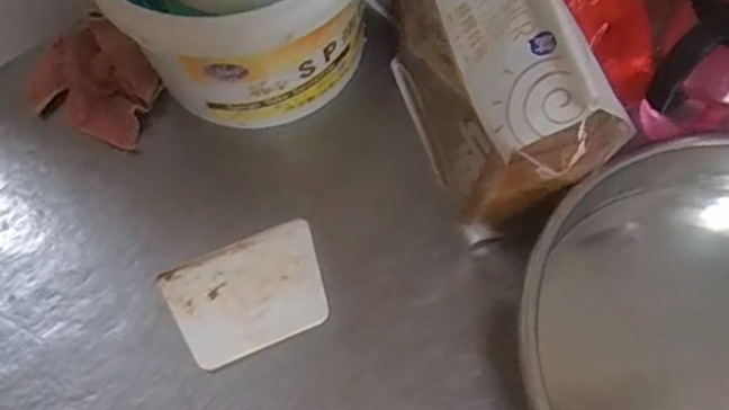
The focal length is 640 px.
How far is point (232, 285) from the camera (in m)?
0.523
